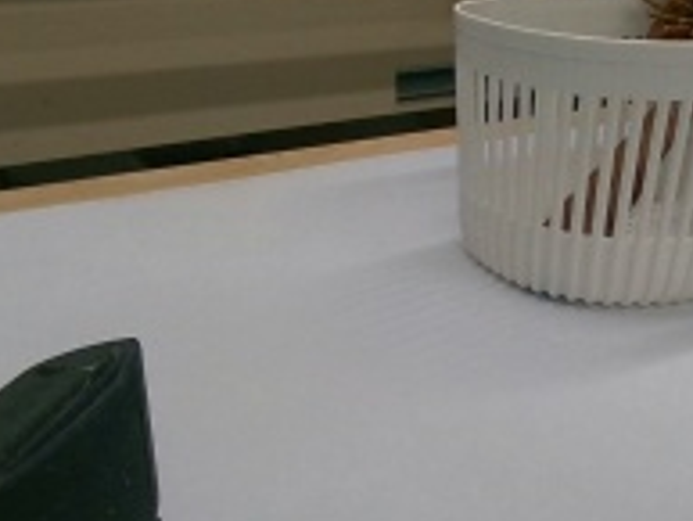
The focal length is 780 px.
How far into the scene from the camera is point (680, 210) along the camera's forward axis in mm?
270

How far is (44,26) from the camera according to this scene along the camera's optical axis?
4.326ft

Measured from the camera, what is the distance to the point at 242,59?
4.804 feet

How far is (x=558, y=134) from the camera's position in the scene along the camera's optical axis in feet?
0.883

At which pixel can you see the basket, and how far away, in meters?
[644,159], 0.263 meters

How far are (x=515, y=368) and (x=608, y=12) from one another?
0.618 ft

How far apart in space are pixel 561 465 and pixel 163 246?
0.714 ft

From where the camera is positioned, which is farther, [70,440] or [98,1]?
[98,1]

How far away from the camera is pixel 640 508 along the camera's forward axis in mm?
199

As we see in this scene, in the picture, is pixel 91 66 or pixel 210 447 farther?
pixel 91 66

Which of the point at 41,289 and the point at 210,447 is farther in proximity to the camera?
the point at 41,289

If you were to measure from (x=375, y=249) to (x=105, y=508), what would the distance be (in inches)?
10.89

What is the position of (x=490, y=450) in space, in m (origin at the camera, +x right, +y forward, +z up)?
(0.043, 0.224, -0.056)

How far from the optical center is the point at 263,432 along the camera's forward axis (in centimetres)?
23.8

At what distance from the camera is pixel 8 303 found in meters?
0.323

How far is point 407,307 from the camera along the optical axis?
304mm

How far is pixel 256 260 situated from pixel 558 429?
0.536 feet

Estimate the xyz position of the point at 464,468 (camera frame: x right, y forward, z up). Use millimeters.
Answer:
(34, 218, -60)
